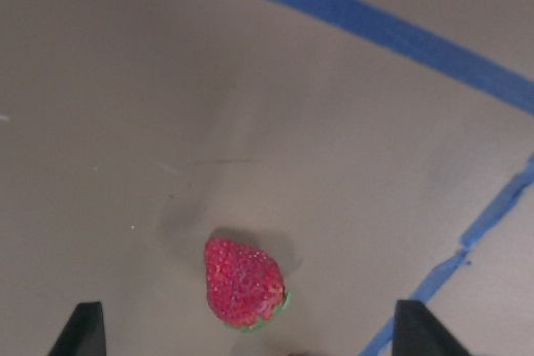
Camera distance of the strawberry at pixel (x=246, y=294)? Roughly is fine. 178 mm.
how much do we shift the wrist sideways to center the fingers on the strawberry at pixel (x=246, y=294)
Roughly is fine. Right by 1 mm.
